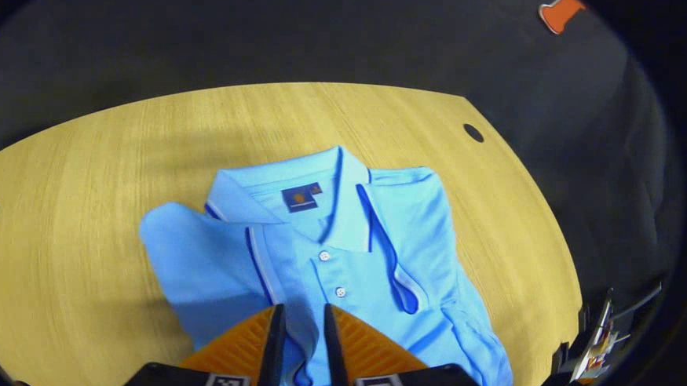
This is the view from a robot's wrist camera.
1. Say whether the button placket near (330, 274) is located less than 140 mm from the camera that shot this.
no
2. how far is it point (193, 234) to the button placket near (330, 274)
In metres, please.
They're about 0.120 m apart.
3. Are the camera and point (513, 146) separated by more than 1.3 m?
no
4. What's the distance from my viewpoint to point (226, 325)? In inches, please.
That's 5.7 in.
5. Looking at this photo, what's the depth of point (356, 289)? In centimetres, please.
Estimated at 20.5 cm.
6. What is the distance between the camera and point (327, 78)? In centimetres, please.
36.4 cm.
